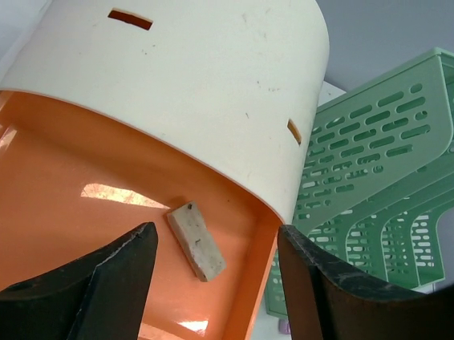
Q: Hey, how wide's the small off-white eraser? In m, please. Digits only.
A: 0.021
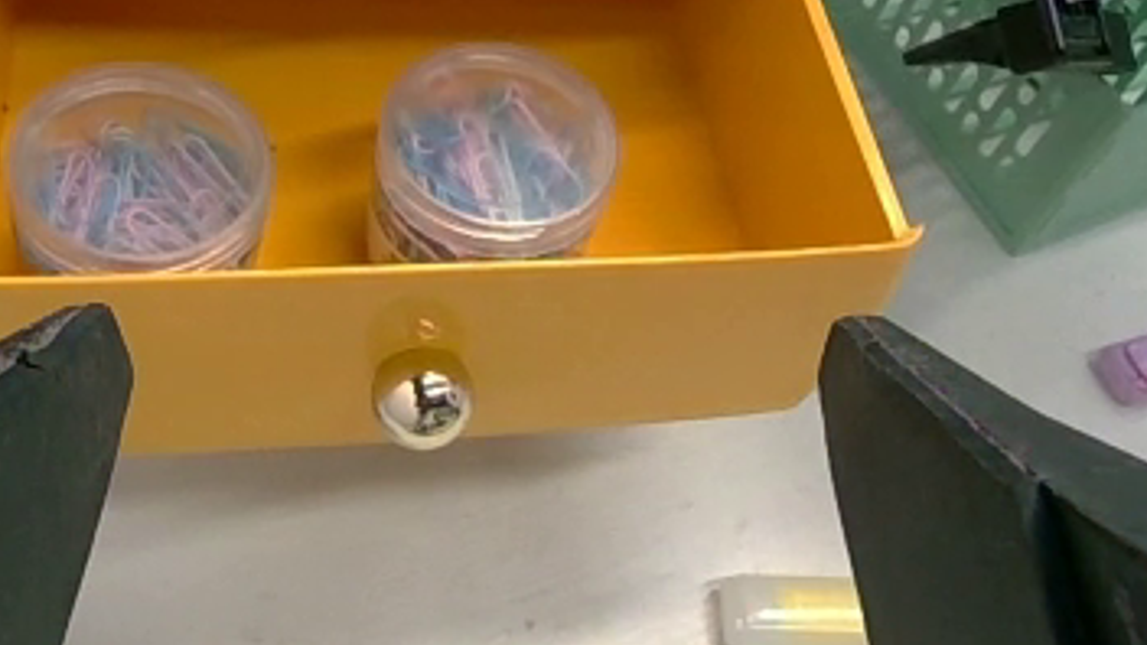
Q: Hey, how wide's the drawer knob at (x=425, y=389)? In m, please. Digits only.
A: 0.021
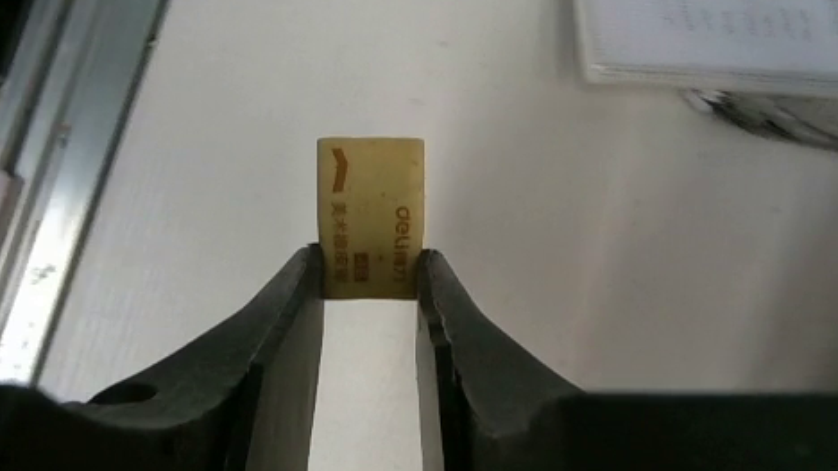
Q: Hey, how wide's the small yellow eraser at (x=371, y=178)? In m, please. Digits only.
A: 0.021
